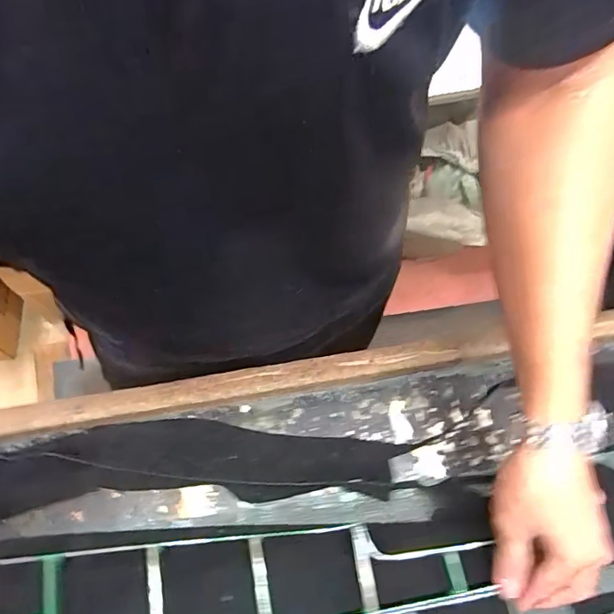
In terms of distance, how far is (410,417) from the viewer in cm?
50.3

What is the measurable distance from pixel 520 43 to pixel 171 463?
0.431m

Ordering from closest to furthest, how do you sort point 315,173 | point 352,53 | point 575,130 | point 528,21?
point 352,53
point 315,173
point 528,21
point 575,130

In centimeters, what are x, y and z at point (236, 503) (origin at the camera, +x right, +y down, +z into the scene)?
(-7.1, 19.7, 45.8)

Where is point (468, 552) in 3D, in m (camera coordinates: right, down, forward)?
(0.133, 0.207, 0.392)

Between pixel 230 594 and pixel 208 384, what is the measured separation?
19.7cm

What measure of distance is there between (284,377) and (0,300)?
4.571ft

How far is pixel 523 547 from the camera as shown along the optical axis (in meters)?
0.356

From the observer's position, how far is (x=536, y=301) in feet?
1.229

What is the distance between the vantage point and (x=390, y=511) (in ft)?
1.448

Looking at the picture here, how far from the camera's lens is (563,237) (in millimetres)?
363

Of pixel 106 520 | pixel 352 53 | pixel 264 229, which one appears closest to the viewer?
pixel 352 53

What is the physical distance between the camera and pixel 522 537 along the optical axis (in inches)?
13.96

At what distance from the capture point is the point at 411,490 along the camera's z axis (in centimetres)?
44.3

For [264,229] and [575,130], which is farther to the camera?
[575,130]

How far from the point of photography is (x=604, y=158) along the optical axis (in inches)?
13.83

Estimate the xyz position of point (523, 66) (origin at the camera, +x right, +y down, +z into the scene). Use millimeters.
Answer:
(125, -135, 336)

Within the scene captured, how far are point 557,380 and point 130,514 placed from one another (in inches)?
15.32

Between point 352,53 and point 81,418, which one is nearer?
point 352,53

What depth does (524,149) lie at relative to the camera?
372mm

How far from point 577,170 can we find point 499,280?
0.284ft

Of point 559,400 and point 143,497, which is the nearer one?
point 559,400

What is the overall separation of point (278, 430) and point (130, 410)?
0.152 m
